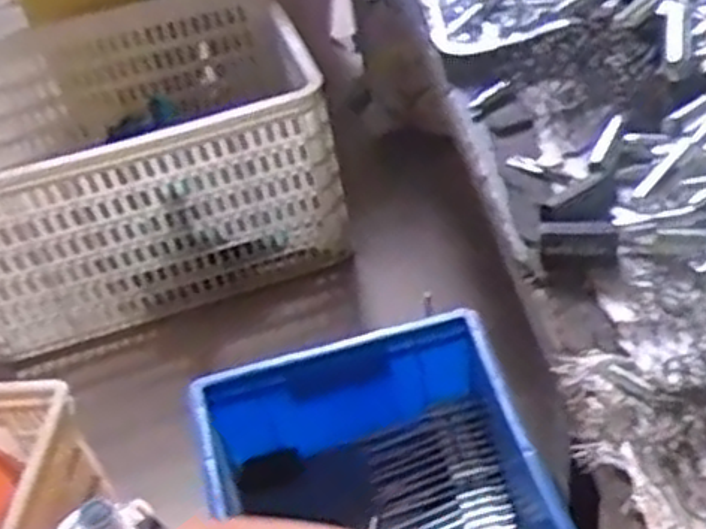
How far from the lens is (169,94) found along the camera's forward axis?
1.84m

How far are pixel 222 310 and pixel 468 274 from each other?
44.3 centimetres

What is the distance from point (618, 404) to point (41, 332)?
123.1 cm

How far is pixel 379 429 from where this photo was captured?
102.5 centimetres

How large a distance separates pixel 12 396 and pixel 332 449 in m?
0.43

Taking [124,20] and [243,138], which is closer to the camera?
[243,138]

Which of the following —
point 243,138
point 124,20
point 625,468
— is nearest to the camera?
point 625,468

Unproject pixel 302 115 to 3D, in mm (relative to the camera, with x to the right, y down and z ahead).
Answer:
(-70, -222, 1506)

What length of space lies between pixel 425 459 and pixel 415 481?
1.06 inches

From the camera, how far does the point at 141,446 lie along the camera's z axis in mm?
1544

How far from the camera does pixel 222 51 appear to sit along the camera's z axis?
188.7 centimetres

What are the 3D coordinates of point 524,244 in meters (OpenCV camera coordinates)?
(0.142, -0.016, 0.770)

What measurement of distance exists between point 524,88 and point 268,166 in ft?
2.27

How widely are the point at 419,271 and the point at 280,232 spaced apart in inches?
10.13

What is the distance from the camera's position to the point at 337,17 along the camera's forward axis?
6.925 feet

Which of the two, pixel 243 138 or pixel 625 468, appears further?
pixel 243 138

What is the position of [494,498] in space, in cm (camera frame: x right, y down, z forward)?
(14.5, 24.1, 93.7)

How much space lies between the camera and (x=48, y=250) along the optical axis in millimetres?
1521

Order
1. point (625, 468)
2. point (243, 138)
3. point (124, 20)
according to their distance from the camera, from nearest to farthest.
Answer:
point (625, 468), point (243, 138), point (124, 20)

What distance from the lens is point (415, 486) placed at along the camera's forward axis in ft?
3.20

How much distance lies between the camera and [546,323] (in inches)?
28.01

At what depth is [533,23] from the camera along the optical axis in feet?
3.19
